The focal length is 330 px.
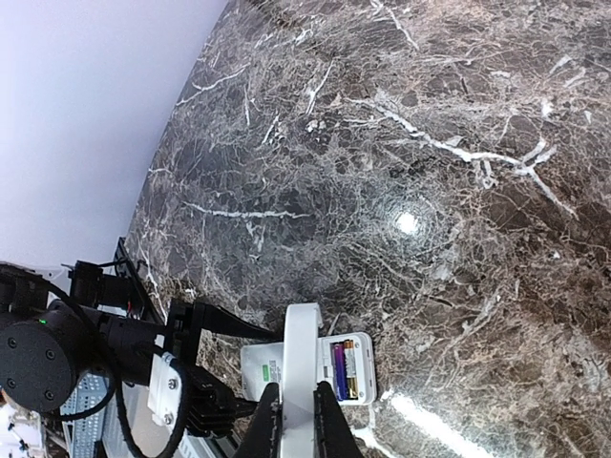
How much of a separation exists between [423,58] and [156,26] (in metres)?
0.671

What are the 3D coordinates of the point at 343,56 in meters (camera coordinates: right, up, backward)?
(0.051, 0.188, -0.319)

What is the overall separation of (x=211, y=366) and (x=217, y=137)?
0.325 meters

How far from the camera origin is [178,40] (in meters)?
0.668

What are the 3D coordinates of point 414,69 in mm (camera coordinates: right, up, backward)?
(104, 141, -251)

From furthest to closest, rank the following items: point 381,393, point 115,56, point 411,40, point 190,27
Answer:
point 190,27
point 115,56
point 411,40
point 381,393

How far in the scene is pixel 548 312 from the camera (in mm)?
148

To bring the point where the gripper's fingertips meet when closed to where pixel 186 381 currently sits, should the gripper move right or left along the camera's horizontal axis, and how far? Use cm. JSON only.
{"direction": "left", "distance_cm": 6.4}

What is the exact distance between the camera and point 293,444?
0.249 ft

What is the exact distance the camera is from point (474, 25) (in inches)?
8.41

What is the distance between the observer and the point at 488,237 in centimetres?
18.5

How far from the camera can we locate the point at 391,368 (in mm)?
210

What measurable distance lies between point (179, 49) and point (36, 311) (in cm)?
69.8

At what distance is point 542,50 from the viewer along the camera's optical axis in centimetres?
17.0

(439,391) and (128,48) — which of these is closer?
(439,391)

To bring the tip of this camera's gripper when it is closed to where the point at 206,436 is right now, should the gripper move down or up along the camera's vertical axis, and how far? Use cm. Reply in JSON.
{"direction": "down", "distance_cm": 6.9}

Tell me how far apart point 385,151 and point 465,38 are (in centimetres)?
12.6

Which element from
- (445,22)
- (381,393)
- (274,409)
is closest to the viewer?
(274,409)

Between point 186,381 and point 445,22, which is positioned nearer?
point 186,381

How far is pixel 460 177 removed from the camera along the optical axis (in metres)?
0.207

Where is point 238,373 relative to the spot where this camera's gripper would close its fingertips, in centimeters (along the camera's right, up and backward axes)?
(-6.2, -10.1, -22.8)

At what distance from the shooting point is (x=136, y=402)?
0.491 m

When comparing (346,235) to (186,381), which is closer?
(186,381)

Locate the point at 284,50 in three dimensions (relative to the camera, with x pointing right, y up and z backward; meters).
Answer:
(-0.017, 0.250, -0.408)

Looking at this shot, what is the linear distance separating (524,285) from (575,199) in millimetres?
62

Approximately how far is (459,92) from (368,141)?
0.090 m

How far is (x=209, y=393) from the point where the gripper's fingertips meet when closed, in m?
0.098
